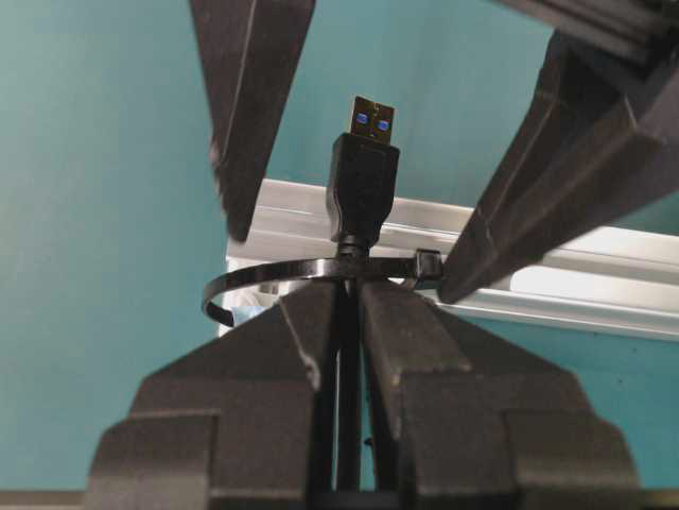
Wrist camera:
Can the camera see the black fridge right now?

No

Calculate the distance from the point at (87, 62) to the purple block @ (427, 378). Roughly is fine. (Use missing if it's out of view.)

missing

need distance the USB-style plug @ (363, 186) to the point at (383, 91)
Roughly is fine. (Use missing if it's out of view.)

11 centimeters

